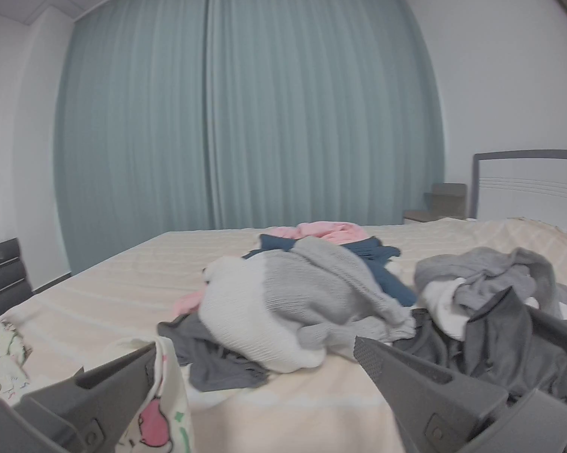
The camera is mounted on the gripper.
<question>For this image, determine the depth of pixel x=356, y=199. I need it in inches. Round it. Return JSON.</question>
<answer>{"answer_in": 51}</answer>
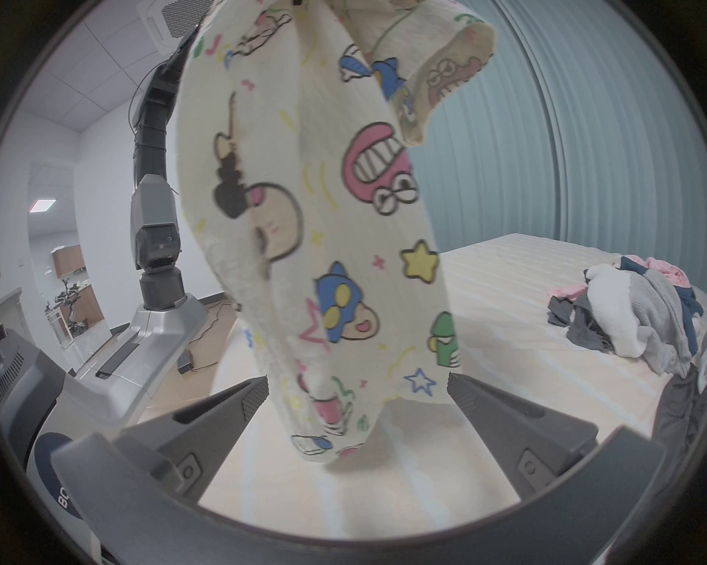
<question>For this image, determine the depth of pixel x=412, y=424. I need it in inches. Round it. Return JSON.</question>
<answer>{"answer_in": 6}</answer>
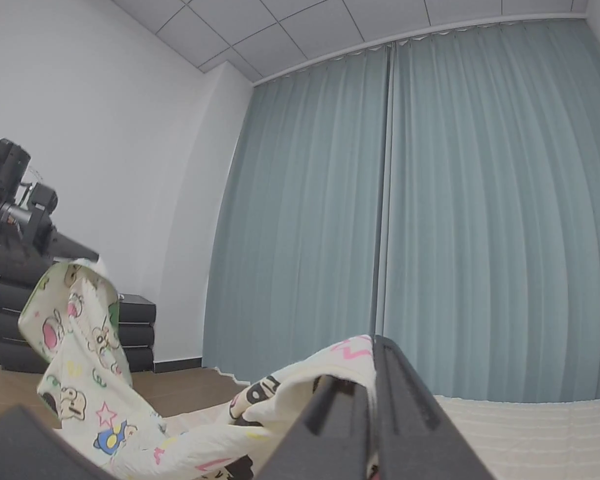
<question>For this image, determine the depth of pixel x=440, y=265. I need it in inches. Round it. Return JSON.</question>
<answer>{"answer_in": 49}</answer>
